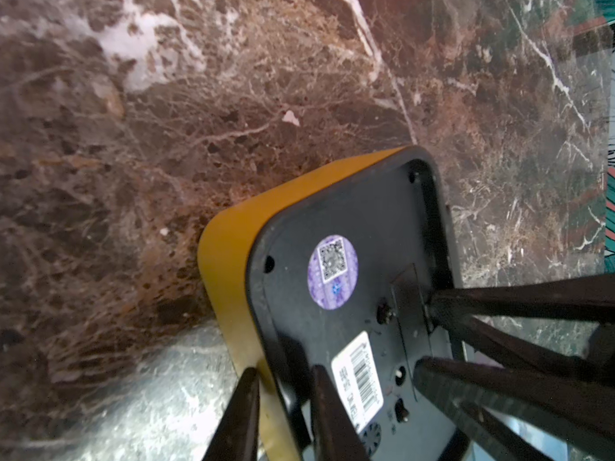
Query: Work out which of point (576, 94) and point (477, 373) is closer to the camera.
Result: point (477, 373)
Query: Determine whether point (354, 416) is located at a distance greater than 20 centimetres from the camera. True or false?
Result: False.
Query: distance from camera to point (374, 344)? In centimetres, please. A rough figure will do.
Result: 12
Query: How far into the scene is point (92, 196), counting from the camera? In centimetres, please. A rough figure will do.
Result: 9
Query: Report the depth value at point (340, 323). In centimetres, please. A rough figure will do.
Result: 11
